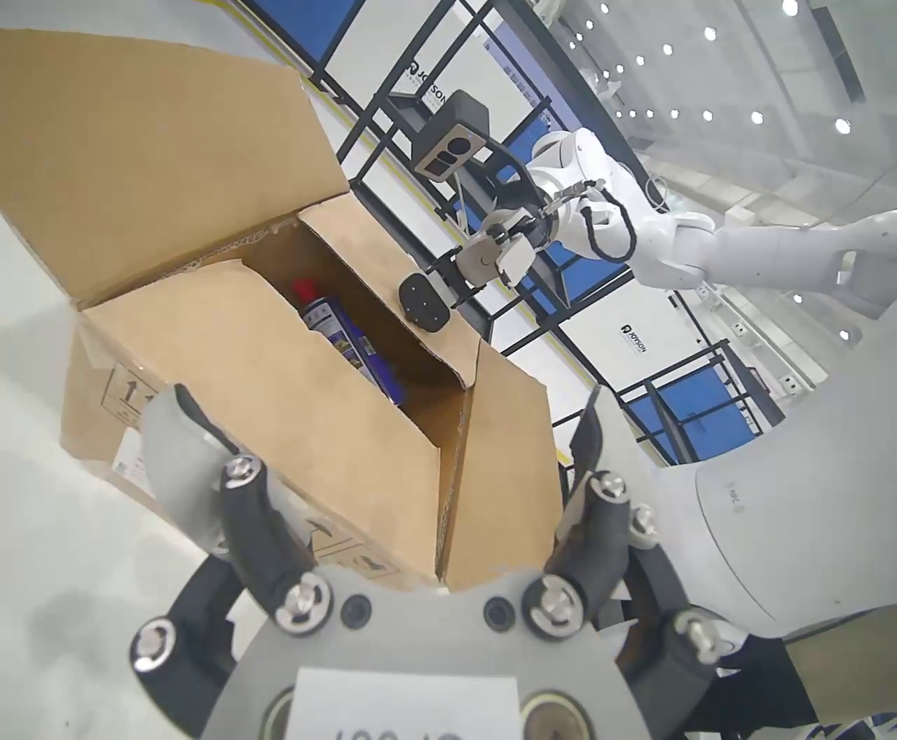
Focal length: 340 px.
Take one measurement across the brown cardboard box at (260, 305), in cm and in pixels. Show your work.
Physical span ≈ 32.3 cm
Edge pixels: (72, 454), (372, 218)
Span in the image = √((372 − 72)² + (454 − 218)²) = 382 px
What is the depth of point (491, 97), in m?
2.33
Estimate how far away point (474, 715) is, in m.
0.04
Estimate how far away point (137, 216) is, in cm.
16.1
